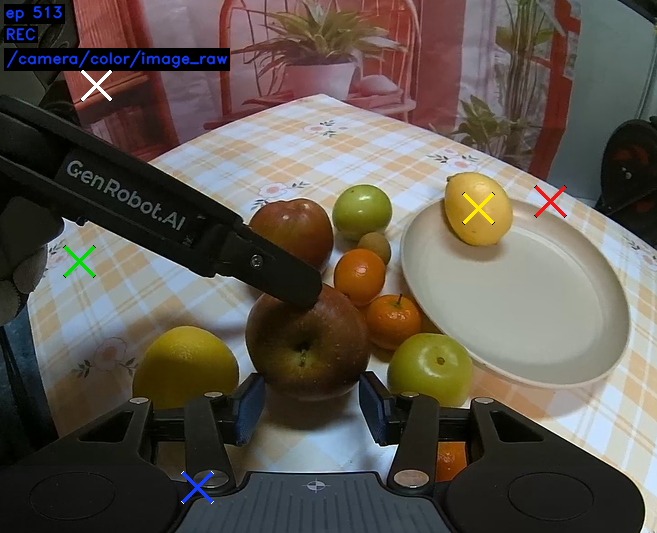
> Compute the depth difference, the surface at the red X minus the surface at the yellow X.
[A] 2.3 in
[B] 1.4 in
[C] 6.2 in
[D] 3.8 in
D
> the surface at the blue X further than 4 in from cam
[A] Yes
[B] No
B
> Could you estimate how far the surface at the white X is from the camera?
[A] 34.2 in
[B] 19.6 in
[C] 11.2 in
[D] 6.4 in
B
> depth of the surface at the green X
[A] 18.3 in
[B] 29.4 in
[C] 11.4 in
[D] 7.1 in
C
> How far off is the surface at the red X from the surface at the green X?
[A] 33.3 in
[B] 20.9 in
B
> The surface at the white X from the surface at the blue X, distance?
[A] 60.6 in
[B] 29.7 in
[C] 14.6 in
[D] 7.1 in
B
